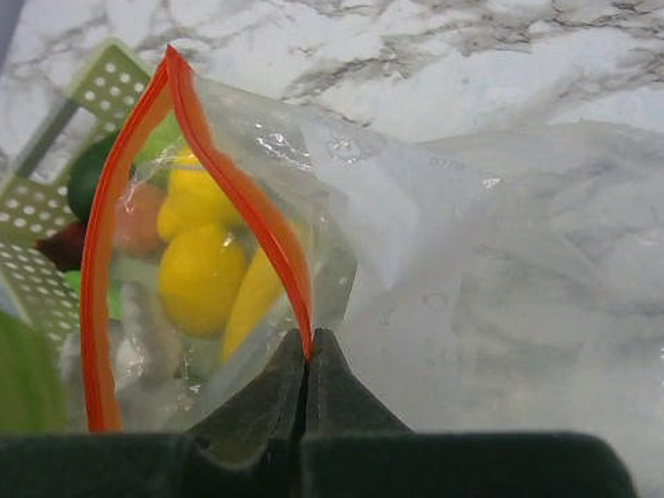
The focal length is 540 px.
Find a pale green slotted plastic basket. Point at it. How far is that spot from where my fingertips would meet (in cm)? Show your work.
Where the fingertips would meet: pixel (312, 342), depth ≈ 14.9 cm
Pale green slotted plastic basket: pixel (28, 210), depth ≈ 48.0 cm
Forward = object depth − fingertip depth = 48.0 − 14.9 = 33.1 cm
Right of the fingertips ≈ -27.0 cm
Down from the fingertips ≈ -7.5 cm
Straight-line distance = √(forward² + right² + down²) = √(33.1² + (-27.0)² + (-7.5)²) = 43.4 cm
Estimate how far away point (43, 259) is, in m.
0.488
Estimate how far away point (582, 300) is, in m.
0.321
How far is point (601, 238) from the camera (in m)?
0.323
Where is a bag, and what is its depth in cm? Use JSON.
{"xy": [505, 281], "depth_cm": 34.2}
